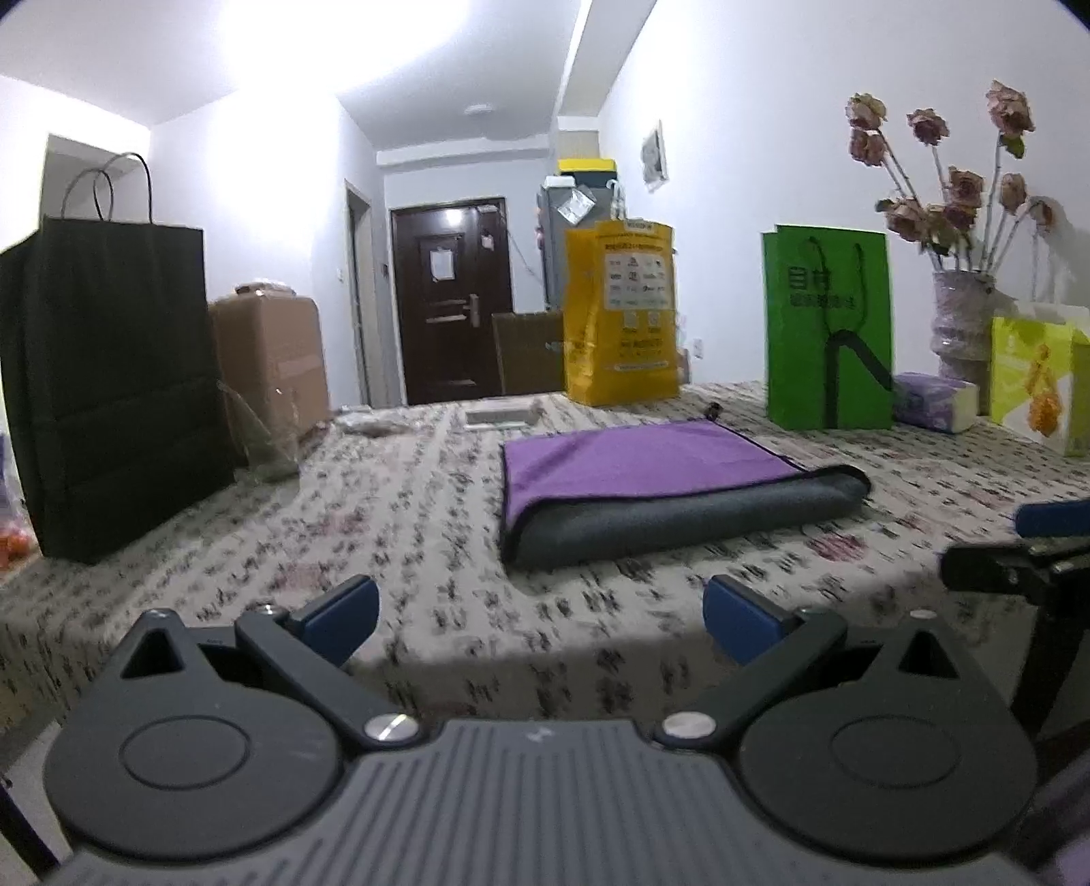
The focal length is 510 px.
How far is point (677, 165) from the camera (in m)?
2.08
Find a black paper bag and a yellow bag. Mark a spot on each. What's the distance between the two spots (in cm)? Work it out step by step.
Black paper bag: pixel (109, 382), depth ≈ 35.0 cm
Yellow bag: pixel (620, 313), depth ≈ 78.7 cm
Offset in the image plane ≈ 55.9 cm
Depth offset = 78.7 − 35.0 = 43.7 cm
Total distance = √(offset in the image plane² + depth offset²) = √(55.9² + 43.7²) = 71.0 cm
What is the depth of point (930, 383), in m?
0.55
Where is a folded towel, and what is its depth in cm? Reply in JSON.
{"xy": [654, 470], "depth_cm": 48.6}
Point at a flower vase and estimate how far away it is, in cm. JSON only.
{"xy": [960, 320], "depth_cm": 59.8}
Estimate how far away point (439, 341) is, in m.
4.80
